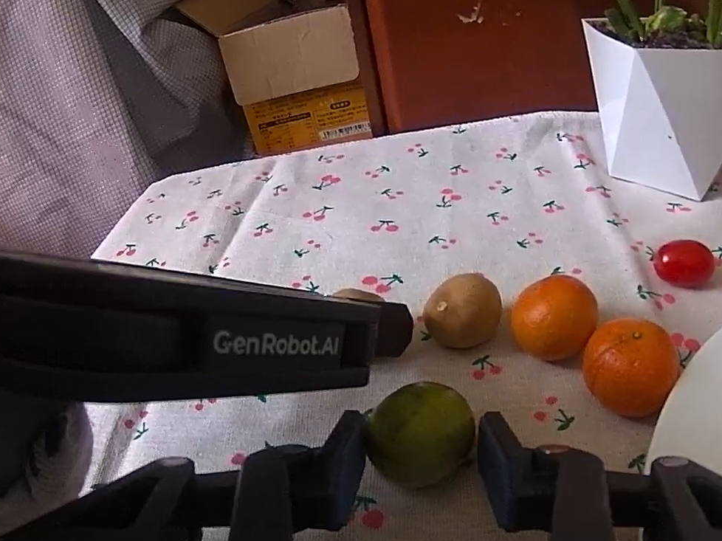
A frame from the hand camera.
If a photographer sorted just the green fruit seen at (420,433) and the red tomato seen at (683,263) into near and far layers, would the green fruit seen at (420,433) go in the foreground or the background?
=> the foreground
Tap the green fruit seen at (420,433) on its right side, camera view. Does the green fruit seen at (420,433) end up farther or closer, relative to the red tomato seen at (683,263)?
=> farther
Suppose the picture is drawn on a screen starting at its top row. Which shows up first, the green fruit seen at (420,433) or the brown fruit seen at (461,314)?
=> the brown fruit
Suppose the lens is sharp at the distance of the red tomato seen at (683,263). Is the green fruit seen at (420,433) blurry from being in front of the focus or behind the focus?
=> in front of the focus
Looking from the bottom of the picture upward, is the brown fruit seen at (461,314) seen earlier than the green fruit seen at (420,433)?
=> no
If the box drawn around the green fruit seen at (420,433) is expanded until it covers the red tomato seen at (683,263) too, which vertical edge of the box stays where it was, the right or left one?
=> left
